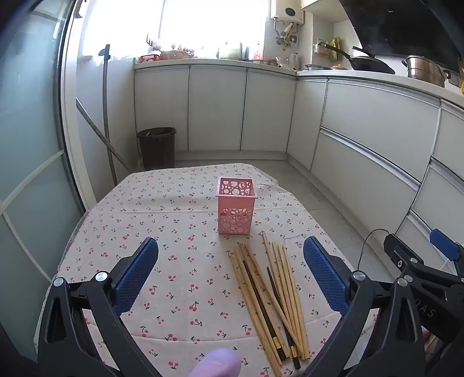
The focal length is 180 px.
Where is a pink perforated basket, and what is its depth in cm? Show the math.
Pixel: (237, 217)
Opposite edges: (235, 233), (237, 177)
Span in pixels = sqrt((237 - 235)^2 + (233 - 177)^2) = 56 px
True span: about 12.0 cm
Distance = focal length * true span / span in pixels = 180 * 12.0 / 56 = 38.6 cm
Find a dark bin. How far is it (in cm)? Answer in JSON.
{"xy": [157, 141], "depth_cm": 95.5}
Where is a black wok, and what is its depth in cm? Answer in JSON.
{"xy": [358, 63], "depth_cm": 67.6}
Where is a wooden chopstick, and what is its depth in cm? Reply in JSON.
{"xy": [244, 288], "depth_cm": 26.6}
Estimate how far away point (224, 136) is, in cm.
130.6
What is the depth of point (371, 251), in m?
0.633
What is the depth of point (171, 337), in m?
0.178
